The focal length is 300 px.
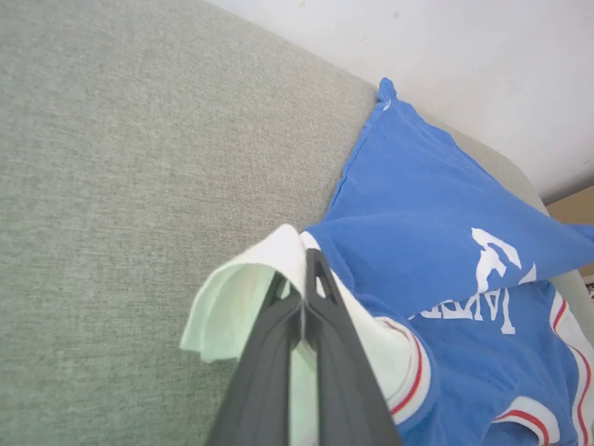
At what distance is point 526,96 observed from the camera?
577 millimetres

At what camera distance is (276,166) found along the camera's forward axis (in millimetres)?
194

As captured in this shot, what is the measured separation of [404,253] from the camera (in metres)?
0.197

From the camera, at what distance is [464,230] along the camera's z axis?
0.819ft

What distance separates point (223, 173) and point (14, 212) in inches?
3.51

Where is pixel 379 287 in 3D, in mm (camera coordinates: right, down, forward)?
(49, 38, 180)

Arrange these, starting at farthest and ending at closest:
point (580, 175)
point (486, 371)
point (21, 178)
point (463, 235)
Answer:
1. point (580, 175)
2. point (463, 235)
3. point (486, 371)
4. point (21, 178)

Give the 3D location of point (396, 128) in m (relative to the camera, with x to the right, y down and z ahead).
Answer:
(0.102, -0.096, 0.305)

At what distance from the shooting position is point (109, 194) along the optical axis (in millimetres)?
136

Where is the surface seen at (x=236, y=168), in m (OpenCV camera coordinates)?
(-0.035, -0.032, 0.178)

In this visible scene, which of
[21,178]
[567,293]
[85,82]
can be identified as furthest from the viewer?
[567,293]

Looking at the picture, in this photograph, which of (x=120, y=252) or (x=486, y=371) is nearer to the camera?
(x=120, y=252)

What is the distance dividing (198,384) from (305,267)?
0.237 ft

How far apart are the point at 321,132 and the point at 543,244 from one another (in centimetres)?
24.8

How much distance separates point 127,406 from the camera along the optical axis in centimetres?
11.1

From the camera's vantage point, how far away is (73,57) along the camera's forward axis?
0.528 feet

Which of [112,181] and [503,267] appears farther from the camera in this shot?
[503,267]

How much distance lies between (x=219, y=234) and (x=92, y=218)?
0.174ft

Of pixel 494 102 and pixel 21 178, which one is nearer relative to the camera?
pixel 21 178

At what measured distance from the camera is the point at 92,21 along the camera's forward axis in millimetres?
182

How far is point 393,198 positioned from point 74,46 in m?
0.223

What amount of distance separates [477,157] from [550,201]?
86.9cm

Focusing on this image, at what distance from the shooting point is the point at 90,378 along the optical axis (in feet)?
0.355
